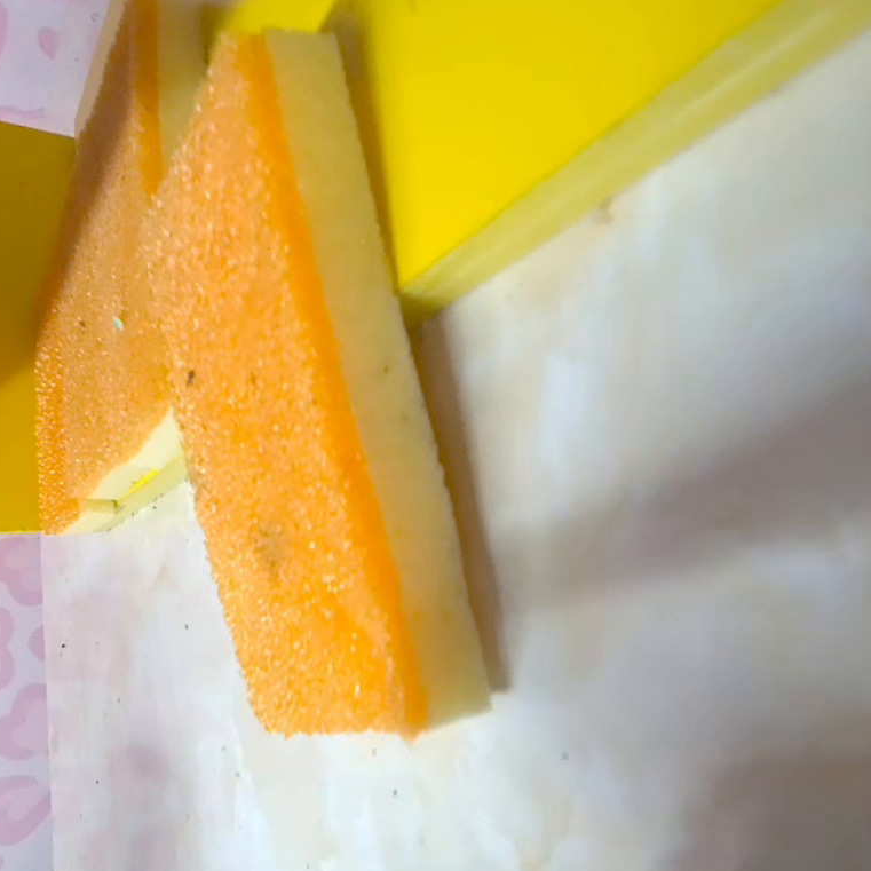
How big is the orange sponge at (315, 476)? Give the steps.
True size: about 12.1 cm
Edge pixels: (213, 60), (378, 731)
Apparent size = sqrt((378 - 213)^2 + (731 - 60)^2) = 691 px
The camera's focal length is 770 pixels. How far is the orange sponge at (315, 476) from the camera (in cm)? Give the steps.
Distance from the camera = focal length * true size / apparent size = 770 * 12.1 / 691 = 13.5 cm
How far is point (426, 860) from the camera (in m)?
0.153
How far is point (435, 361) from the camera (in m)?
0.148
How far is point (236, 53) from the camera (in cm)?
14.0
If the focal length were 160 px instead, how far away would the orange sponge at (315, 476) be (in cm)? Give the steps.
Distance from the camera = focal length * true size / apparent size = 160 * 12.1 / 691 = 2.8 cm
